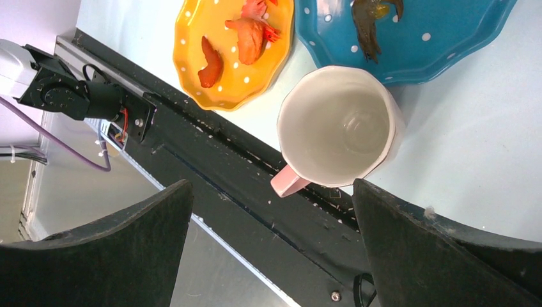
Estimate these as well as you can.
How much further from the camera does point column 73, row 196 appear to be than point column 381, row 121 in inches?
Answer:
13.8 inches
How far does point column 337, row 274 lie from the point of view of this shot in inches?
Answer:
11.8 inches
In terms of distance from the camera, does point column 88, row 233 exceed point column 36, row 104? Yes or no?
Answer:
no
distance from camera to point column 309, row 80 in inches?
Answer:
7.7 inches
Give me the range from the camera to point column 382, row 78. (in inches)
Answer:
10.1 inches
